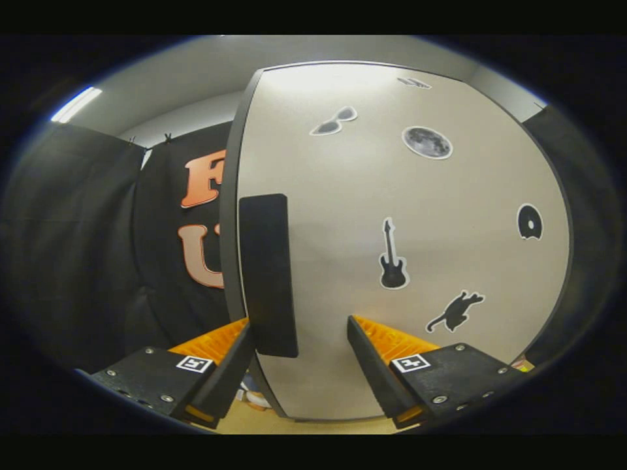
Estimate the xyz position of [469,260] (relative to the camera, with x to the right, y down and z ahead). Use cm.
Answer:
(14.6, 2.2, 13.5)

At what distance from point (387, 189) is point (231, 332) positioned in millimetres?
170

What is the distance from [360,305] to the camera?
5.78 inches

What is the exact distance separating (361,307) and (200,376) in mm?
131

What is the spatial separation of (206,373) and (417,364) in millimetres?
95

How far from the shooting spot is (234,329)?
112 millimetres

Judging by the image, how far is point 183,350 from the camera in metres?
0.071

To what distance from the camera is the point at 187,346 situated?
7.6 cm

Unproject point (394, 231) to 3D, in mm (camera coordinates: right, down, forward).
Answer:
(64, -4, 148)

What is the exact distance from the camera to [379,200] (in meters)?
0.151

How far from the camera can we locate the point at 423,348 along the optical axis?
79 mm

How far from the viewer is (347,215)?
0.503 ft

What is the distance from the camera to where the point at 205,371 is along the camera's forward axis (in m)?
0.054

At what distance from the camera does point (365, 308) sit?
146mm

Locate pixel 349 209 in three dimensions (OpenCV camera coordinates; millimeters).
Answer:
(28, -23, 153)
